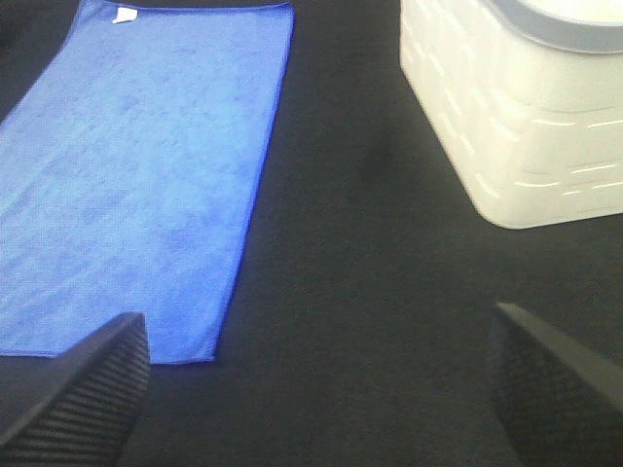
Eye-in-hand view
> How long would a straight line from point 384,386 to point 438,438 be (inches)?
1.9 inches
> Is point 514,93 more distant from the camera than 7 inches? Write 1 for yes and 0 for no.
1
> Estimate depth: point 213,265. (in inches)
17.2 inches
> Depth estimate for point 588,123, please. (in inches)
12.8 inches
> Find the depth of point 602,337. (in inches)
14.5 inches
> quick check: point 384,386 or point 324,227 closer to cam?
point 384,386
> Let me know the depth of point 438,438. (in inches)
13.2 inches
